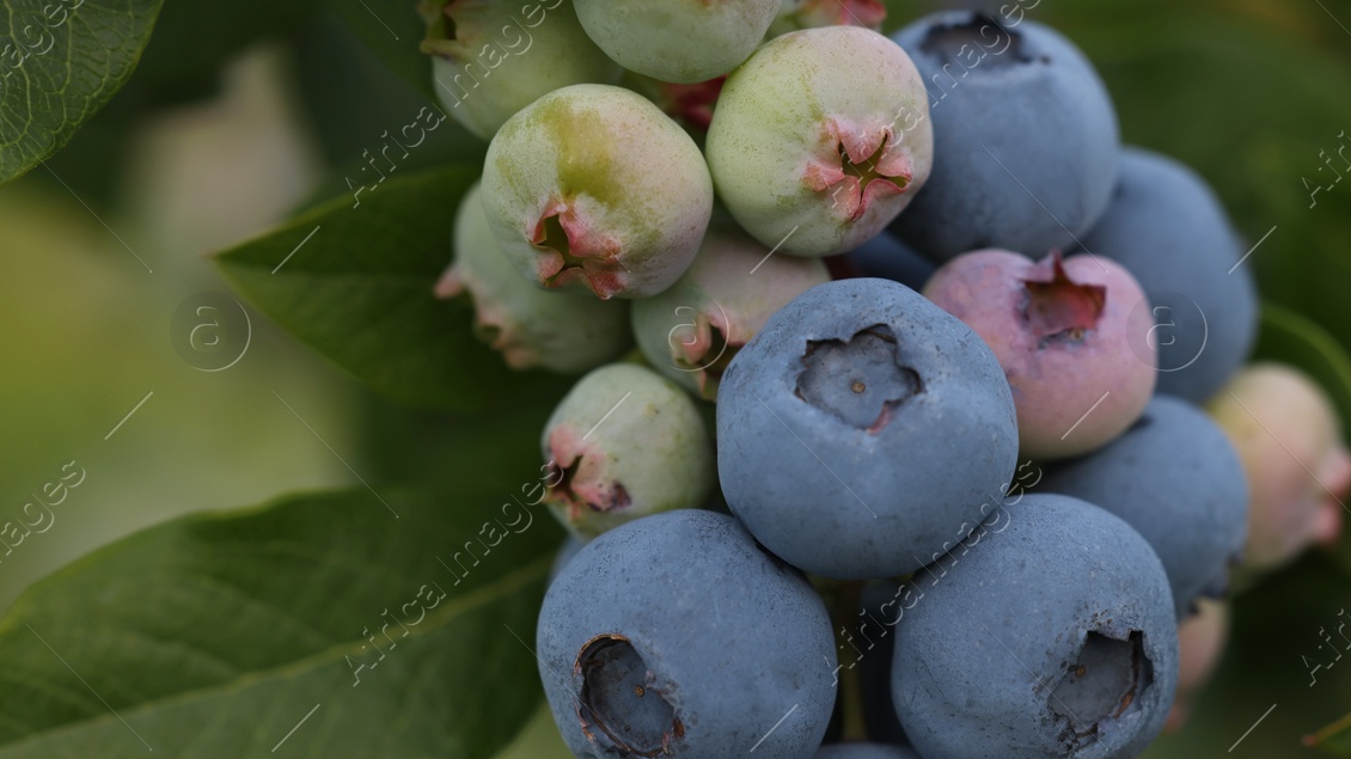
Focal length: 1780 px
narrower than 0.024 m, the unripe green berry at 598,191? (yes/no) yes
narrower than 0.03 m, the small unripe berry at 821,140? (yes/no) yes
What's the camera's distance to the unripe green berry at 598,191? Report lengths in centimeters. 9
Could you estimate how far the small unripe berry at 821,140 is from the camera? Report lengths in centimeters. 9
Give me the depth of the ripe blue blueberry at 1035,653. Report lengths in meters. 0.09
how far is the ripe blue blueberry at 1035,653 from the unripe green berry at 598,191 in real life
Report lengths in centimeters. 3
